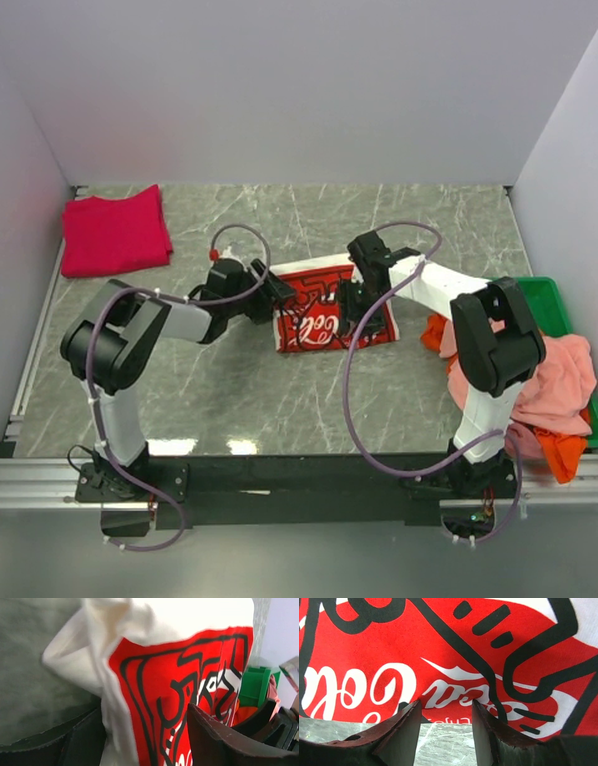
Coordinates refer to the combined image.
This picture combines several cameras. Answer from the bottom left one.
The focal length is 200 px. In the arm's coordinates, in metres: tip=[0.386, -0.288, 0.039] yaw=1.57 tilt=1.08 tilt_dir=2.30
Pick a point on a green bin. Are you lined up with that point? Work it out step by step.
Green bin: at (255, 684)
Going straight down, the gripper lands at: (146, 707)
Offset right in the picture ≈ 0.349 m
Offset up in the picture ≈ -0.054 m (measured in the arm's xy plane; from this camera angle, the point appears above the landing spot)
Picture right, in the arm's axes = (cos(yaw), sin(yaw)) = (cos(1.57), sin(1.57)) = (0.001, 1.000)
Picture up, in the arm's axes = (-sin(yaw), cos(yaw)) = (-1.000, 0.001)
Move = offset right * picture right + offset up * picture up = 0.349 * (0.001, 1.000) + (-0.054) * (-1.000, 0.001) = (0.054, 0.349) m
Target = tip + move = (0.386, -0.288) + (0.054, 0.349) = (0.440, 0.061) m
Distance to move = sqrt(0.054^2 + 0.349^2) = 0.353 m
Lined up (within 0.02 m)? 0.353 >= 0.02, so no
